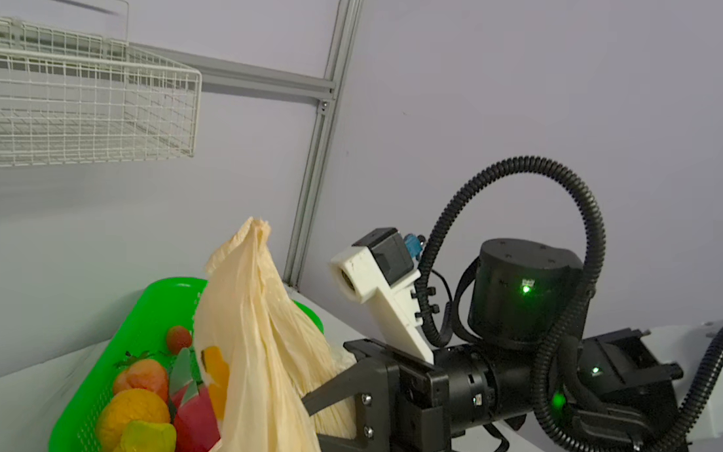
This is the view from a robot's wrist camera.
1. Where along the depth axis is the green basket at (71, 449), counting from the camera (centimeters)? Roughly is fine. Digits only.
36
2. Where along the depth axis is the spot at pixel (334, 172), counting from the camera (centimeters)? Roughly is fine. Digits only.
93
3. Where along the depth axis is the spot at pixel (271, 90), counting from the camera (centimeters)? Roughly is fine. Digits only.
74
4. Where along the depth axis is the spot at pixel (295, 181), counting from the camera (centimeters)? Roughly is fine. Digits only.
93
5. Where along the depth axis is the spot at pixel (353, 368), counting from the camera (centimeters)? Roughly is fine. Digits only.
29
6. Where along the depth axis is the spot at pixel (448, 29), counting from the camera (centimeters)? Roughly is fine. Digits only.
79
